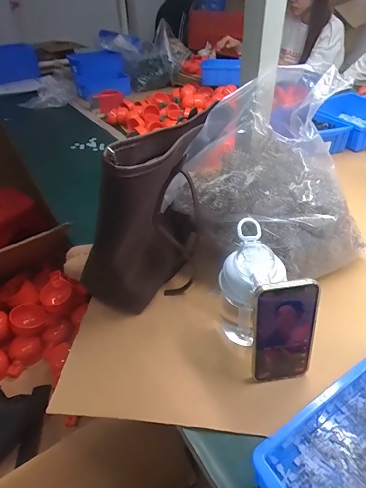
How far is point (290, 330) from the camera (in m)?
0.376
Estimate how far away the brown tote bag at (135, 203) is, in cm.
46.6
